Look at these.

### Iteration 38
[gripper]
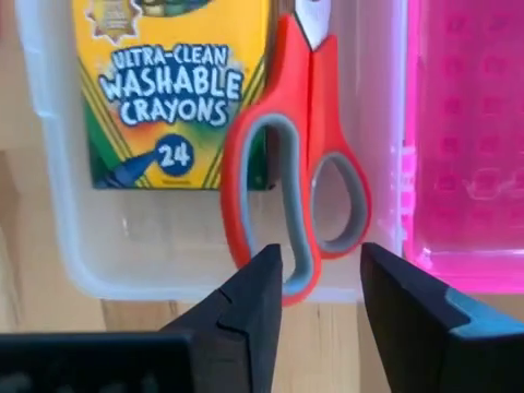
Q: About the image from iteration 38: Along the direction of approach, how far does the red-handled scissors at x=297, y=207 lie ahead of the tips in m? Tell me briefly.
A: 0.026 meters from the fingertips.
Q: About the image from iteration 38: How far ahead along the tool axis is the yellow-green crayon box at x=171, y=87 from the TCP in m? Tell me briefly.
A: About 0.039 meters along the axis.

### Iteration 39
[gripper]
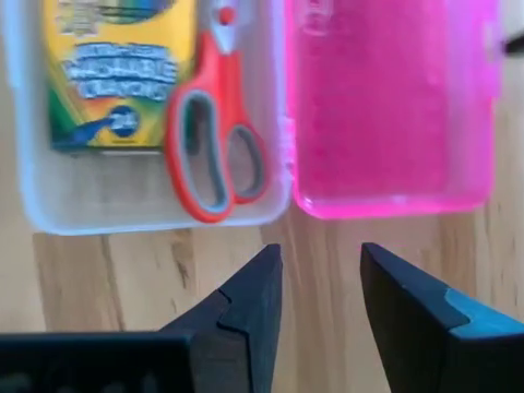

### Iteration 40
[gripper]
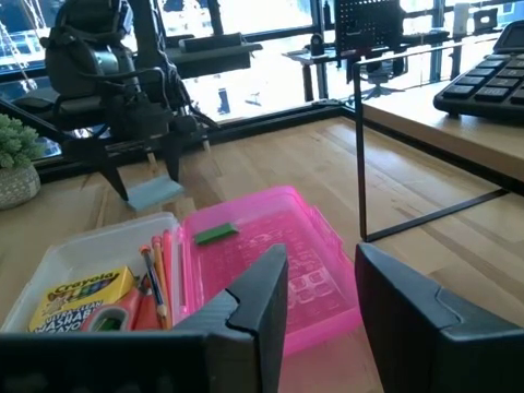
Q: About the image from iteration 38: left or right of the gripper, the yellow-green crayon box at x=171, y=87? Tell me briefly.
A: Hmm, left.
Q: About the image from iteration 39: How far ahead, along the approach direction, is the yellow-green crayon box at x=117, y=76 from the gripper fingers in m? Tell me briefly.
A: Close to 0.094 meters.
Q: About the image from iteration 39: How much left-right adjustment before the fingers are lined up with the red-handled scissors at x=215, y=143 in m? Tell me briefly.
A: That's 0.052 meters left.
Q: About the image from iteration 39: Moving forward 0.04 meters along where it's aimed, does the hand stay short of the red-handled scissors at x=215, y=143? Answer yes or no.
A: yes
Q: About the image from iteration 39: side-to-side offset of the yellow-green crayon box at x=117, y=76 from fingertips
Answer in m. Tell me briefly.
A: 0.100 meters left to line up with the yellow-green crayon box at x=117, y=76.
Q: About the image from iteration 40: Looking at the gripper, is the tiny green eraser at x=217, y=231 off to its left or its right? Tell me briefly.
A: Pretty sure it's left.
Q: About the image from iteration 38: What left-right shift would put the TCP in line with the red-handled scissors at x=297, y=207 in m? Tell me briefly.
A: Maybe 0.009 meters left.
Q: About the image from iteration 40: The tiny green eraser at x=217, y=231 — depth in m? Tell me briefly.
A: Looks like 0.405 meters.
